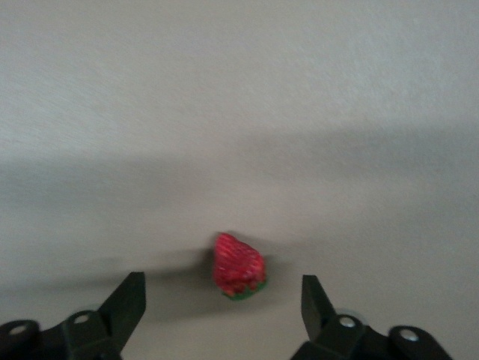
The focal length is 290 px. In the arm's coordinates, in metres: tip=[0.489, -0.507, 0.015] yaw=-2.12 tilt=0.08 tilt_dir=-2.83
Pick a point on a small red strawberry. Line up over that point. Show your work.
Small red strawberry: pixel (238, 271)
Going straight down, the gripper lands at: (223, 293)
Error right in the image ≈ 0.008 m
Error up in the image ≈ 0.013 m
Image right, in the arm's axes = (cos(yaw), sin(yaw)) = (cos(-2.12), sin(-2.12)) = (-0.522, -0.853)
Image up, in the arm's axes = (-sin(yaw), cos(yaw)) = (0.853, -0.522)
Move = error right × image right + error up × image up = 0.008 × (-0.522, -0.853) + 0.013 × (0.853, -0.522) = (0.007, -0.014) m
Target = tip + move = (0.489, -0.507) + (0.007, -0.014) = (0.496, -0.521) m
Distance to move = √(0.007² + (-0.014)²) = 0.016 m
Lined up already (within 0.02 m)? 0.016 < 0.02, so yes
